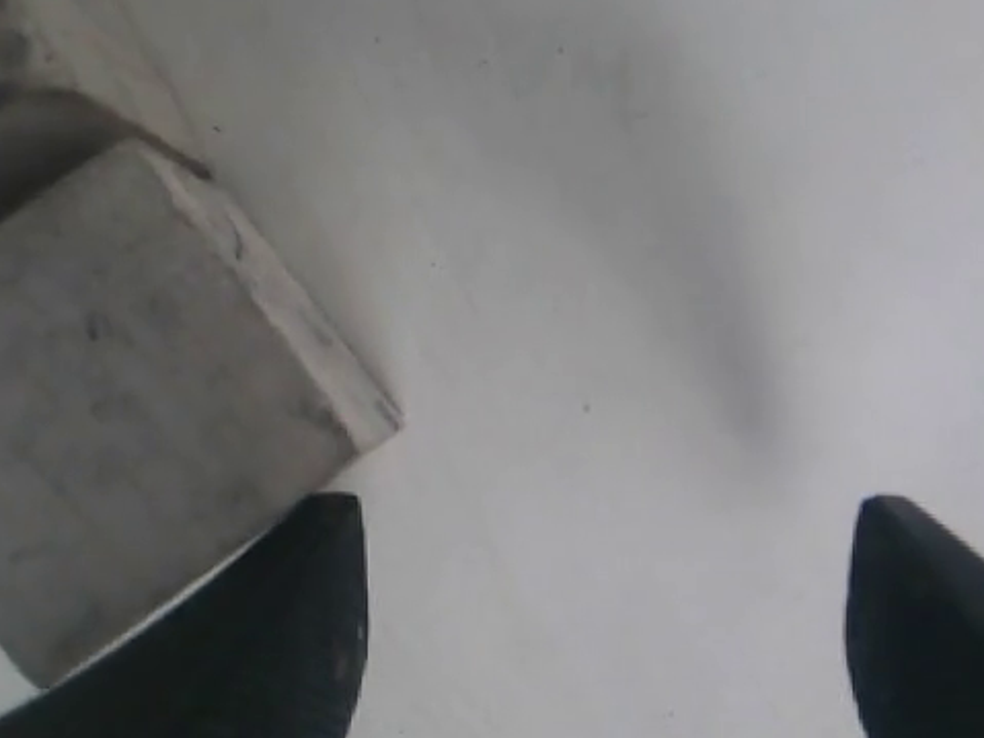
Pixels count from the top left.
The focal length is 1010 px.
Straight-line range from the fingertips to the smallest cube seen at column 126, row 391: 2.2 in.
